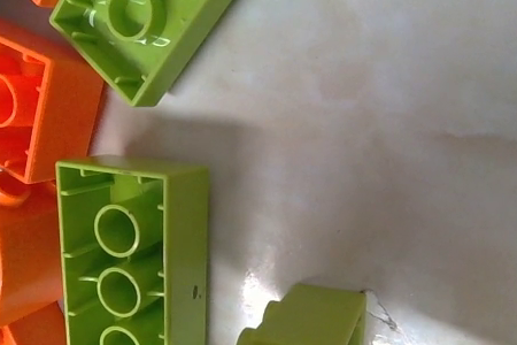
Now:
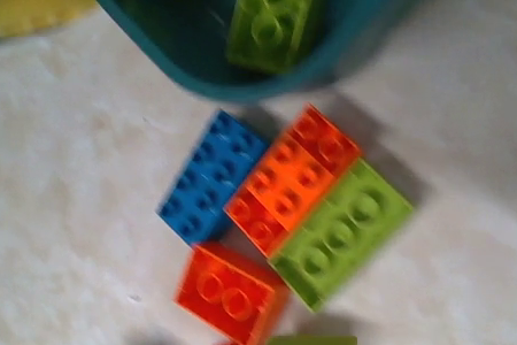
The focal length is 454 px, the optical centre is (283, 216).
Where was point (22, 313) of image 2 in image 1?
out of view
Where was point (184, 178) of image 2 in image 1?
out of view
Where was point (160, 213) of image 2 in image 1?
out of view
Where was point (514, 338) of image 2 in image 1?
[483, 121]
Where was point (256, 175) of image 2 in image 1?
out of view
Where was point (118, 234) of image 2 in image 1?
out of view
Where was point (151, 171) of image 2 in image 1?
out of view
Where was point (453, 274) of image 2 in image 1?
[380, 13]
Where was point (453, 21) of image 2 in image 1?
out of view
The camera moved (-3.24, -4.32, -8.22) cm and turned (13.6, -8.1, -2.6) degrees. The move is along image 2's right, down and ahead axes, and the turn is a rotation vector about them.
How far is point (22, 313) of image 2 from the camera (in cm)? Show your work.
In image 1: out of view, so can't triangulate
Estimated depth: about 30.8 cm
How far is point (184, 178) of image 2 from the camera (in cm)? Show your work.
In image 1: out of view, so can't triangulate
Estimated depth: about 22.0 cm
